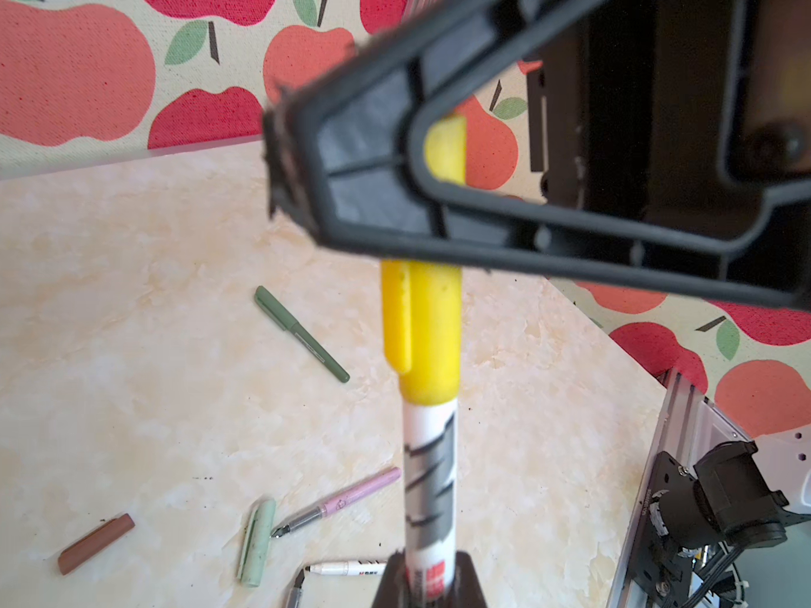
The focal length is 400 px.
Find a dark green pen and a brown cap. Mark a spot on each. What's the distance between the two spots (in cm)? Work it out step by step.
Dark green pen: at (300, 333), depth: about 42.2 cm
Brown cap: at (94, 545), depth: about 26.5 cm
Offset across the image: about 16.3 cm
Depth offset = 42.2 - 26.5 = 15.7 cm
Straight-line distance = sqrt(offset across the image^2 + depth offset^2) = sqrt(16.3^2 + 15.7^2) = 22.6 cm
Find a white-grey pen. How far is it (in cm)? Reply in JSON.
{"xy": [430, 477], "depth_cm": 7.2}
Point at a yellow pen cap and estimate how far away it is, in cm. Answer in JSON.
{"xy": [424, 330], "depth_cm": 6.3}
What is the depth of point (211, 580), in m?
0.29
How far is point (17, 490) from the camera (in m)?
0.27
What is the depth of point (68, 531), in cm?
26.9
